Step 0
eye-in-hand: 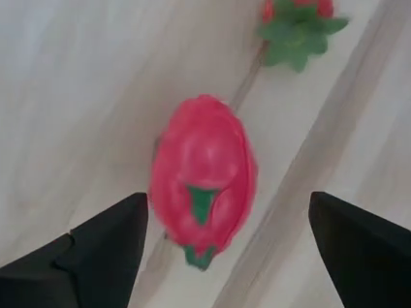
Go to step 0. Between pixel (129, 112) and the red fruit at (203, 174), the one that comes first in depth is the red fruit at (203, 174).
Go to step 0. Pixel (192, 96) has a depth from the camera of 15.5 cm.
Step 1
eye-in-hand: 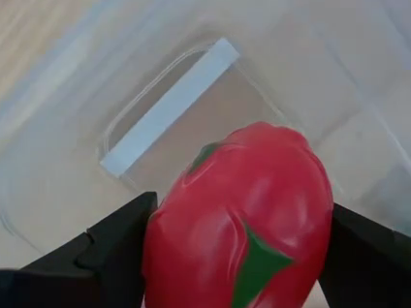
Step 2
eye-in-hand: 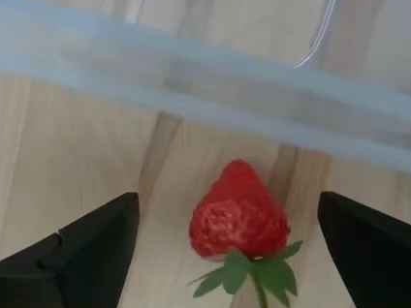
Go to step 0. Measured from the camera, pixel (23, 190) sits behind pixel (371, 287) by 7.5 cm.
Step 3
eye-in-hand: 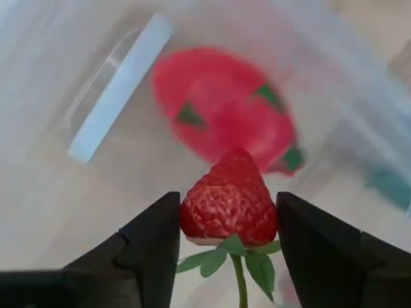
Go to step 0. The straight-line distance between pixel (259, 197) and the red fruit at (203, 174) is 6.5 cm.
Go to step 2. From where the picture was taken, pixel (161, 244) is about 12.0 cm away.
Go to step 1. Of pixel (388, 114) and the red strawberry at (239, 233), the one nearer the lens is the red strawberry at (239, 233).
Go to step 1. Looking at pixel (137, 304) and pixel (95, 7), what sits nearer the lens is pixel (137, 304).
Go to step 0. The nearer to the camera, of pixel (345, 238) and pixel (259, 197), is pixel (345, 238).
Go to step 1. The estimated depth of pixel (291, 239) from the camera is 7.5 cm.
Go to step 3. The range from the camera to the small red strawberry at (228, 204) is 9.4 cm.
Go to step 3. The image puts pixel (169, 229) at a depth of 8.2 cm.
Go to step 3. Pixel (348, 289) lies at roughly 6.4 cm from the camera.
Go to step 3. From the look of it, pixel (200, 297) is 20.5 cm from the camera.
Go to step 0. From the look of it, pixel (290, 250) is 18.1 cm from the camera.
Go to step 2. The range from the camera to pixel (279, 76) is 11.4 cm.
